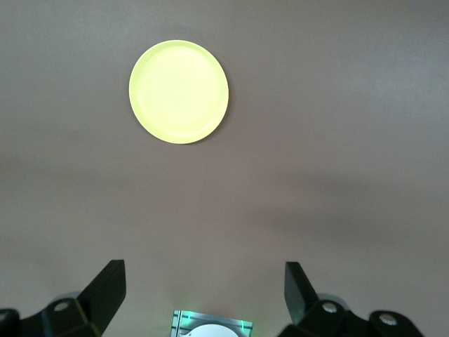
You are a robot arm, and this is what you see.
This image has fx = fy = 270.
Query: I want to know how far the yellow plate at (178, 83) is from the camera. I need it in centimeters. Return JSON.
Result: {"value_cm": 50.8}
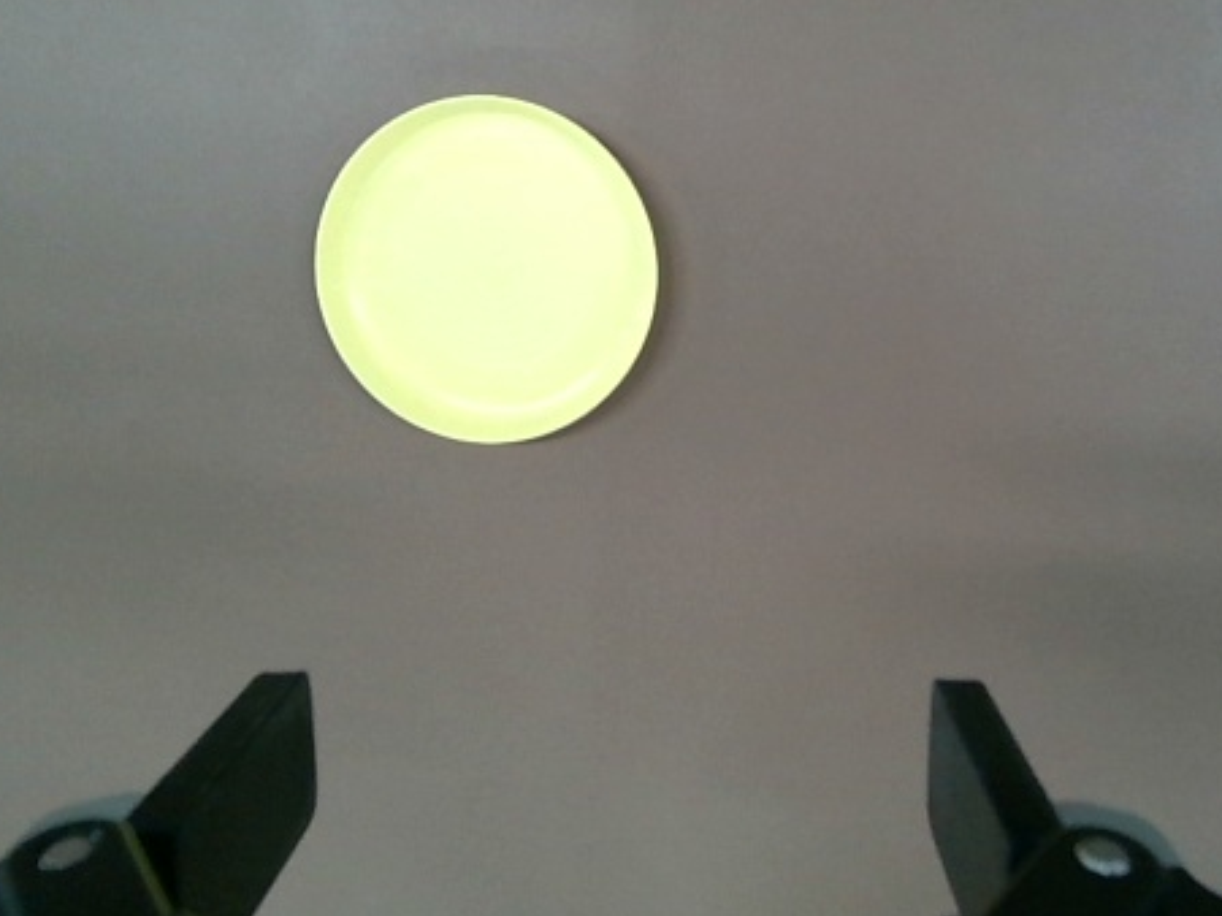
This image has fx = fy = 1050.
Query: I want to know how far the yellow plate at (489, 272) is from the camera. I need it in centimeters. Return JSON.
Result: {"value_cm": 57.0}
